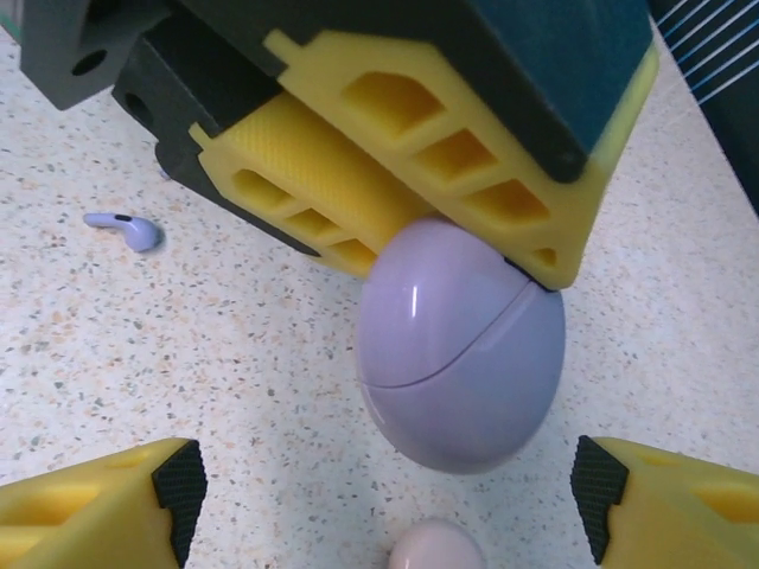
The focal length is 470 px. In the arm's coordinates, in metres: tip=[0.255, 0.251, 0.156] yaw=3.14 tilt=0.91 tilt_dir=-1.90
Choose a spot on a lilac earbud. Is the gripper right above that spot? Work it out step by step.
Lilac earbud: at (144, 236)
Going straight down, the gripper lands at: (388, 461)
Gap right in the picture: about -0.070 m
Gap up in the picture: about 0.106 m
Picture right, in the arm's axes = (cos(yaw), sin(yaw)) = (cos(3.14), sin(3.14)) = (-1.000, 0.002)
Picture up, in the arm's axes = (-sin(yaw), cos(yaw)) = (-0.002, -1.000)
Move = gap right * picture right + gap up * picture up = -0.070 * (-1.000, 0.002) + 0.106 * (-0.002, -1.000) = (0.070, -0.106) m
Target = tip + move = (0.255, 0.251) + (0.070, -0.106) = (0.325, 0.145) m
Distance to move = sqrt(0.070^2 + (-0.106)^2) = 0.127 m
Lined up (within 0.02 m)? 0.127 >= 0.02, so no
